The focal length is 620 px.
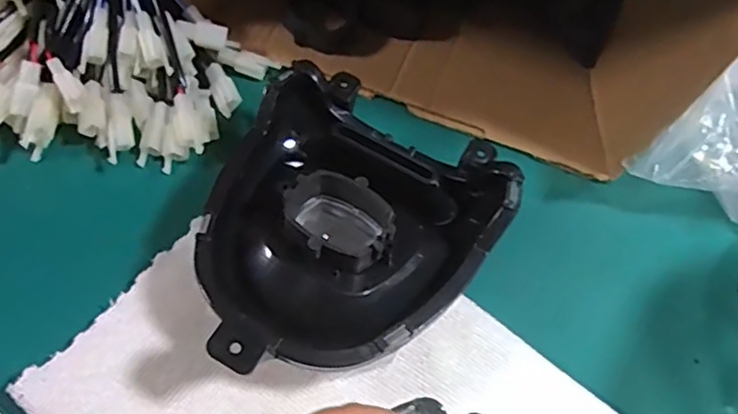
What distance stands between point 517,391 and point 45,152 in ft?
0.919

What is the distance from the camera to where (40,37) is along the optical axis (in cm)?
33.8

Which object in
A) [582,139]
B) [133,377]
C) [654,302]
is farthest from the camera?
[582,139]

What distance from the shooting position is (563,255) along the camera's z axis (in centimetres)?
34.0

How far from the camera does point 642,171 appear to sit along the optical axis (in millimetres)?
323

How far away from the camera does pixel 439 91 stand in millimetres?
383

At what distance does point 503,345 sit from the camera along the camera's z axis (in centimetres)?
29.7

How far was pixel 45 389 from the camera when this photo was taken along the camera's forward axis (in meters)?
0.274

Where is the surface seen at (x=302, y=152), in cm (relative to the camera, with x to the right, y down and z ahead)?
(-3.4, -2.8, 31.3)

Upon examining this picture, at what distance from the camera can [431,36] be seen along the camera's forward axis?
0.400 m

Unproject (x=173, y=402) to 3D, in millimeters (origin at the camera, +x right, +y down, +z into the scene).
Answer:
(-88, 88, 278)

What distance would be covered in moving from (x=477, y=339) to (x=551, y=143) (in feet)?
0.448

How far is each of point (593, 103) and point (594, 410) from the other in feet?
0.614

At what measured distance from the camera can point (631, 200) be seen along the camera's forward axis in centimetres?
35.8

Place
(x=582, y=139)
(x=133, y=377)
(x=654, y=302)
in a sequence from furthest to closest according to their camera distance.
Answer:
(x=582, y=139) > (x=654, y=302) > (x=133, y=377)

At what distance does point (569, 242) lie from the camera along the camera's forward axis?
343mm

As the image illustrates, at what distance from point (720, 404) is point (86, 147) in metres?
0.359

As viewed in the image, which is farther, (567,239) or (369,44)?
(369,44)

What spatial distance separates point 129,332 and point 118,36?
0.533 ft

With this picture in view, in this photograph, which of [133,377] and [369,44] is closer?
[133,377]

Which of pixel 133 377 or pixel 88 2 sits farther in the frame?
pixel 88 2

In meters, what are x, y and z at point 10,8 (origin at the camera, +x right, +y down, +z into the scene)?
(-0.200, -0.111, 0.344)

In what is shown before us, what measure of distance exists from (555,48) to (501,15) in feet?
0.133
